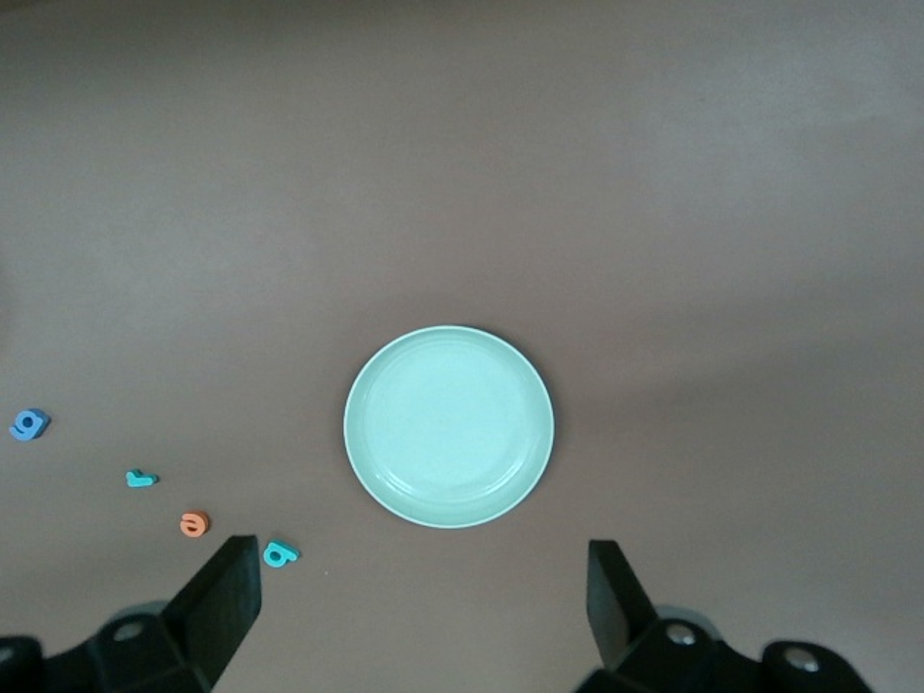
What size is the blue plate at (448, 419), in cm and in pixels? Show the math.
True span ≈ 19.9 cm
Edge pixels: (344, 427), (553, 427)
Span in the image = 553 − 344 = 209 px
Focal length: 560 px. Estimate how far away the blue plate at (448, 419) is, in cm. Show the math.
Distance = focal length × true span ÷ span in the image = 560 × 19.9 ÷ 209 = 53.3 cm
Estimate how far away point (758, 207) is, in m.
0.515
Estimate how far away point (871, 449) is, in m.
0.553
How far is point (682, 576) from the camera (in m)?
0.577
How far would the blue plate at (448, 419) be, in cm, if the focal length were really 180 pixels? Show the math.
Distance = focal length × true span ÷ span in the image = 180 × 19.9 ÷ 209 = 17.1 cm
